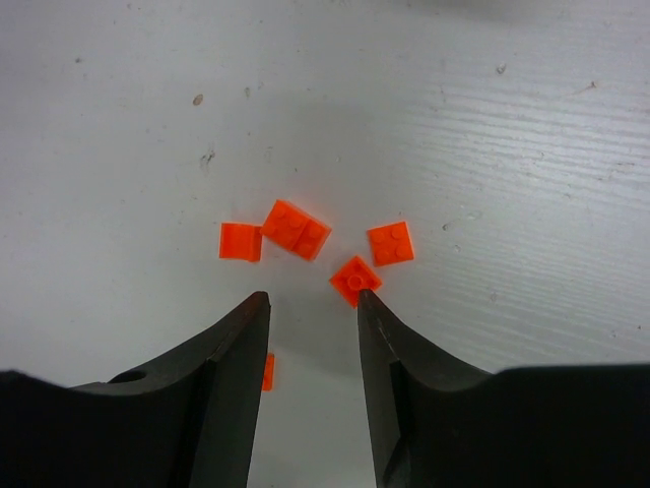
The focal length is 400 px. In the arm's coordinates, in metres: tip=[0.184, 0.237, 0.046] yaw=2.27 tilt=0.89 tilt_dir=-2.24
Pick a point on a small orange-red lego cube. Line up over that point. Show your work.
Small orange-red lego cube: pixel (355, 277)
Going straight down, the gripper lands at: (329, 291)
Offset right in the image ≈ 0.012 m
Offset up in the image ≈ 0.007 m
Image right, in the arm's axes = (cos(yaw), sin(yaw)) = (cos(2.27), sin(2.27)) = (-0.644, 0.765)
Image up, in the arm's axes = (-sin(yaw), cos(yaw)) = (-0.765, -0.644)
Move = offset right · image right + offset up · image up = 0.012 · (-0.644, 0.765) + 0.007 · (-0.765, -0.644) = (-0.013, 0.005) m
Target = tip + move = (0.184, 0.237) + (-0.013, 0.005) = (0.171, 0.242) m
Length of the move = √((-0.013)² + 0.005²) = 0.014 m
Lined up to begin with (within 0.02 m)? 0.014 < 0.02, so yes
